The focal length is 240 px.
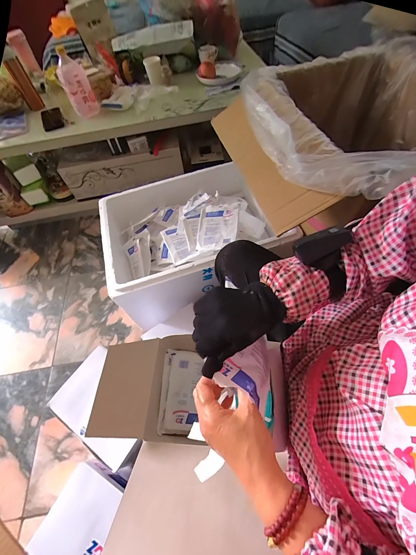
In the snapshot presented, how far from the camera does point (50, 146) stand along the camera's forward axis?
0.963 metres

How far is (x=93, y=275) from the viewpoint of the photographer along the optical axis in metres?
1.041

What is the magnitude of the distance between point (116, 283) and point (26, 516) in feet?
2.202

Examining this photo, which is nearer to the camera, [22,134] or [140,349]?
[140,349]

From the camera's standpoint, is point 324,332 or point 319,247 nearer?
point 319,247

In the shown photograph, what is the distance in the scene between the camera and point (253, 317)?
317mm

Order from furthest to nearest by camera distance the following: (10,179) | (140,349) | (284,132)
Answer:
1. (10,179)
2. (284,132)
3. (140,349)

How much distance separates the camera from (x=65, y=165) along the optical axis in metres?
1.008

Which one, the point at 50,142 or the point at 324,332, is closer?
the point at 324,332

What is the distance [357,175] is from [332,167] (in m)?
0.046

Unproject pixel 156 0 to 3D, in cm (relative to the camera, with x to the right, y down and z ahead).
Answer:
(-20.7, -111.9, 98.0)

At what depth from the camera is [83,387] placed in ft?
2.037

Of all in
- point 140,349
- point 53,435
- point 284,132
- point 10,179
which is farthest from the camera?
point 10,179

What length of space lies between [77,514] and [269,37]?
232.1 centimetres

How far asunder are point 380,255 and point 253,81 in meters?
0.670

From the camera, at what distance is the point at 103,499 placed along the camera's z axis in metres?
0.531

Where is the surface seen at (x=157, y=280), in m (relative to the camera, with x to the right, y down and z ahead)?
(-0.140, 0.009, 0.673)

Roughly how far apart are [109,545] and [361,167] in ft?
2.221

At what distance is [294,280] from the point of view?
0.334 meters

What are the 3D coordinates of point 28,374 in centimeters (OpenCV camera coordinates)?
(-63.4, 34.2, 85.7)

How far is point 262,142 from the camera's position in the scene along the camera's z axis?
1.952ft

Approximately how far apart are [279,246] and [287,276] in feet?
1.291

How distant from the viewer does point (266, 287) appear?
0.348 m
